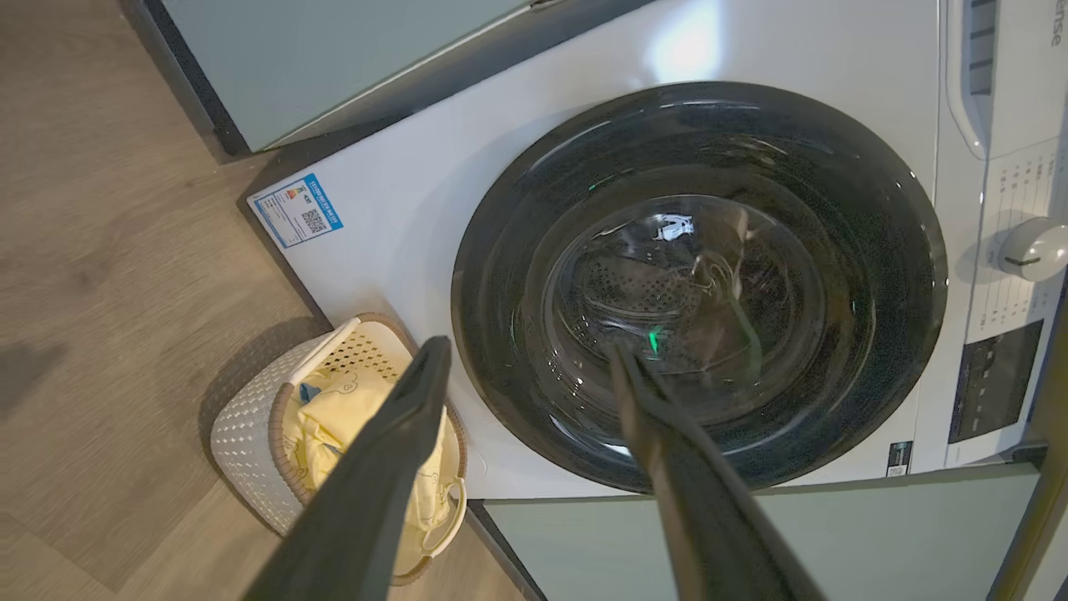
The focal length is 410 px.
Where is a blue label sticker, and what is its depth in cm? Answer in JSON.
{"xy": [298, 211], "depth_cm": 50.6}
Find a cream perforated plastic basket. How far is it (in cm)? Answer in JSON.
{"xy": [369, 345], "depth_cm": 52.8}
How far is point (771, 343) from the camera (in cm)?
45.5
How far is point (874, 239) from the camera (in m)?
0.35
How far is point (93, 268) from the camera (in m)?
0.39
